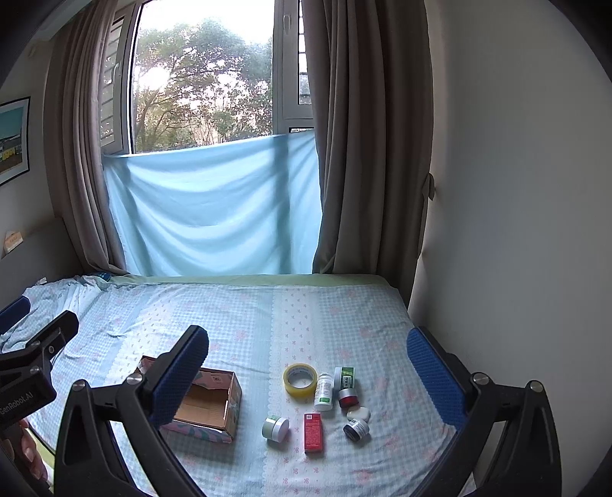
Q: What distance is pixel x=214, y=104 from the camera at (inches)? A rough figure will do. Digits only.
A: 35
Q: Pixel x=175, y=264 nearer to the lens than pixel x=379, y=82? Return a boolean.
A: false
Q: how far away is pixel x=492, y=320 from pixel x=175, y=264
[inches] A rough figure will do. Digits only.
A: 60
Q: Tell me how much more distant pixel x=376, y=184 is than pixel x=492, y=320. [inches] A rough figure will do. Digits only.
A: 14
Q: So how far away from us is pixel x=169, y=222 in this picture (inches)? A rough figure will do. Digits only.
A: 44
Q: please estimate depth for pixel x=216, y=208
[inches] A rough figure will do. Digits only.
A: 43
